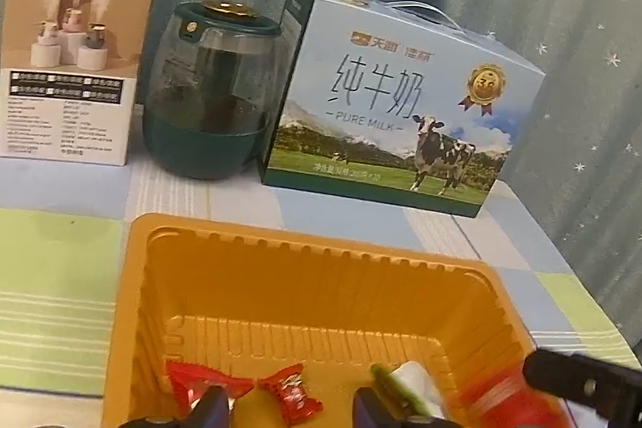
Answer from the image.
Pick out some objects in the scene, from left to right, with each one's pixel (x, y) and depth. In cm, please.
red candy wrapper: [189, 382], 26.4 cm
green glass kettle: [211, 103], 42.8 cm
red candy wrapper: [297, 406], 29.8 cm

